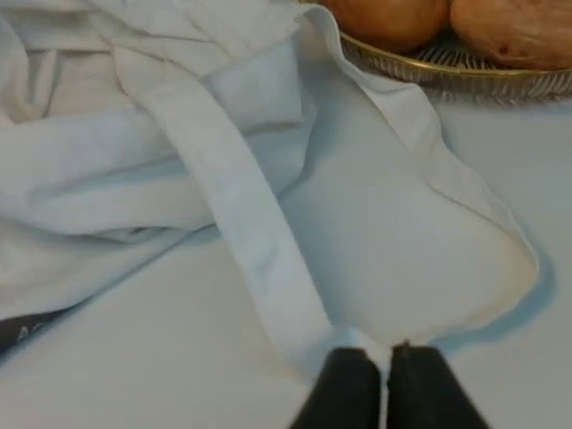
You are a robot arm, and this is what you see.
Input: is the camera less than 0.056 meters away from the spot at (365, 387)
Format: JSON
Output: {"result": false}
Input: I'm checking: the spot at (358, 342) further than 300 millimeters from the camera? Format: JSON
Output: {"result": true}
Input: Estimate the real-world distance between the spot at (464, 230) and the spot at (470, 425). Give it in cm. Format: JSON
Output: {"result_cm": 33.6}
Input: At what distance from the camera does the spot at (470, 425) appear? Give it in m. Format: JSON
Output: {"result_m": 0.093}
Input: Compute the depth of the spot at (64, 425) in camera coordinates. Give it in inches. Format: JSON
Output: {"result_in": 14.4}
